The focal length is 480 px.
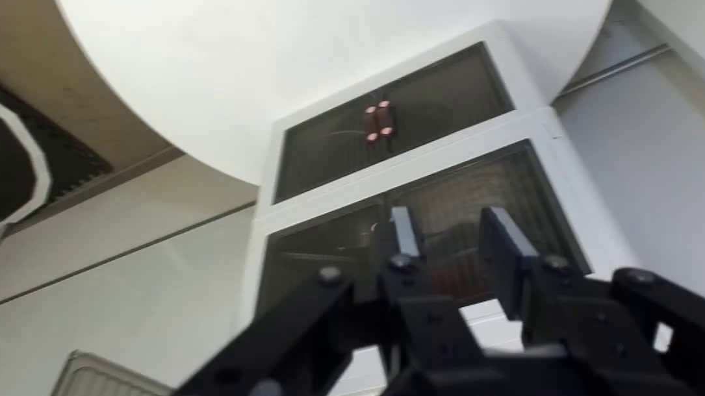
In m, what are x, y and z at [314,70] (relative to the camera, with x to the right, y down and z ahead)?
(-0.070, -0.234, 0.869)

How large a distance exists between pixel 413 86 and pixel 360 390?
0.499 m

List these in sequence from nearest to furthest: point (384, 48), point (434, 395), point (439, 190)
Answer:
point (434, 395), point (439, 190), point (384, 48)

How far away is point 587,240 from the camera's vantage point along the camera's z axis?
45.9cm

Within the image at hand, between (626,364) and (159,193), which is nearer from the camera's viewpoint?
(626,364)

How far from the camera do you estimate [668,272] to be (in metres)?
0.711

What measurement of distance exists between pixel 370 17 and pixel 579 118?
50.8 cm

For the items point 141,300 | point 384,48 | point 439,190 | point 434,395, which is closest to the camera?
point 434,395

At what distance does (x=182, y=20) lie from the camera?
2.657 ft

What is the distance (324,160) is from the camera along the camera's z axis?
78.6cm

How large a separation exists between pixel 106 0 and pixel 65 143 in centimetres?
136.5

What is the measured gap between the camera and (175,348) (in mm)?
1034

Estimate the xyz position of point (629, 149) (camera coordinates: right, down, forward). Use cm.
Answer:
(52.4, -9.2, 89.1)

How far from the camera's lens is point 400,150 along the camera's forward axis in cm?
69.9

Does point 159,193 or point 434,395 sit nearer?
point 434,395

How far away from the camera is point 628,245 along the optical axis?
0.441m

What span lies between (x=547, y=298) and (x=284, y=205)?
63.5 cm

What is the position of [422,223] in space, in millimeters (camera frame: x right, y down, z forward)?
(86, 31, 581)

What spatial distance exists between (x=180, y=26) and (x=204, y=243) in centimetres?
59.7

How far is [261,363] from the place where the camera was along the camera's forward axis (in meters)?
0.090

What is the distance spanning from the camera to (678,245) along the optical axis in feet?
2.390

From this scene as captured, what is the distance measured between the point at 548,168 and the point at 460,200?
0.106 metres

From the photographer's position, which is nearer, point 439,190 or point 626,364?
point 626,364
